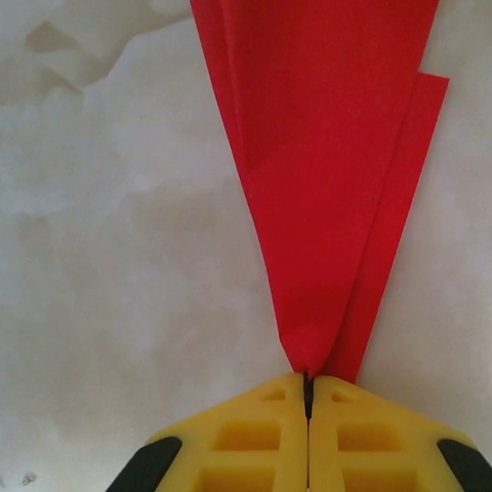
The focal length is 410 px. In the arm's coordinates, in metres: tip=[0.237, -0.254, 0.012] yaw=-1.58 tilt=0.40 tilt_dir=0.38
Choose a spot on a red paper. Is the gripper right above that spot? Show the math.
Red paper: pixel (328, 105)
Where the gripper would land: (312, 392)
Error right in the picture ≈ 0.004 m
Error up in the picture ≈ 0.066 m
Picture right, in the arm's axes = (cos(yaw), sin(yaw)) = (cos(-1.58), sin(-1.58)) = (-0.009, -1.000)
Picture up, in the arm's axes = (-sin(yaw), cos(yaw)) = (1.000, -0.009)
Move = error right × picture right + error up × picture up = 0.004 × (-0.009, -1.000) + 0.066 × (1.000, -0.009) = (0.066, -0.005) m
New position = tip + move = (0.237, -0.254) + (0.066, -0.005) = (0.303, -0.259) m
Distance to move = √(0.066² + (-0.005)²) = 0.066 m
Lined up (within 0.02 m)? 0.066 ≥ 0.02, so no
